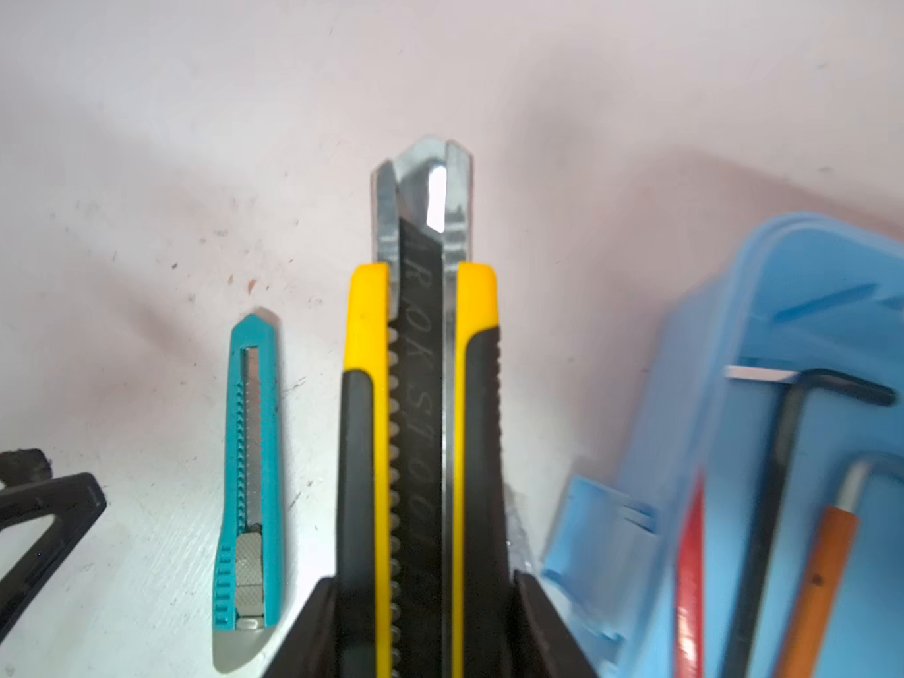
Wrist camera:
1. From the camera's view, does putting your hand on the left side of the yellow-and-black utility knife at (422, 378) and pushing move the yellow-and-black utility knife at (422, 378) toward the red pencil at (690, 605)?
Yes
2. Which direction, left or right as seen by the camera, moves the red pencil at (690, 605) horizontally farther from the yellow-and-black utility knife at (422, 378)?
Right
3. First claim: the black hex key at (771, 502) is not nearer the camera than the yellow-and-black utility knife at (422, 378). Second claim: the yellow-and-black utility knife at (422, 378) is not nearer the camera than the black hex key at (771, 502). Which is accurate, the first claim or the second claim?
The first claim
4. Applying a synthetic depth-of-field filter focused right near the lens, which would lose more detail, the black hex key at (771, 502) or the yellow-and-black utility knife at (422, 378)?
The black hex key
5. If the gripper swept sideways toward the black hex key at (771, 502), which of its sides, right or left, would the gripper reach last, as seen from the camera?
Right
